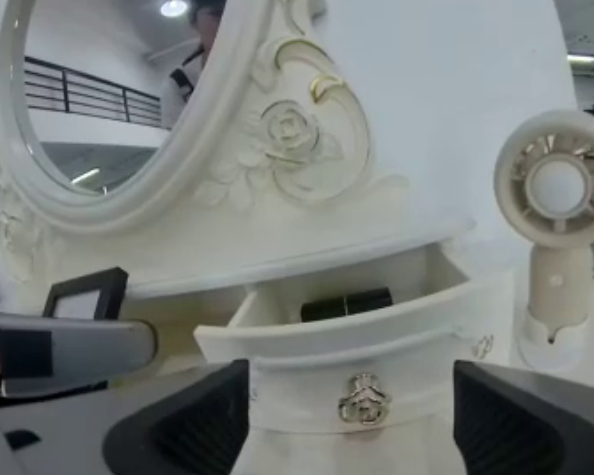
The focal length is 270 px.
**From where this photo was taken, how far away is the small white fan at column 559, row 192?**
9.1 cm.

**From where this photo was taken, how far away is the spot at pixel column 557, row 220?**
9.7 cm.

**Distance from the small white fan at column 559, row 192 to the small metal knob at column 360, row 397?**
15.0 cm.

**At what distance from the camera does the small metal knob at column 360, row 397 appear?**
12.9 cm.

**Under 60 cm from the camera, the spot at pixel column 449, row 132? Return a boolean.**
True

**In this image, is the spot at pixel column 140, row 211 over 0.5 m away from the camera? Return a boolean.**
False

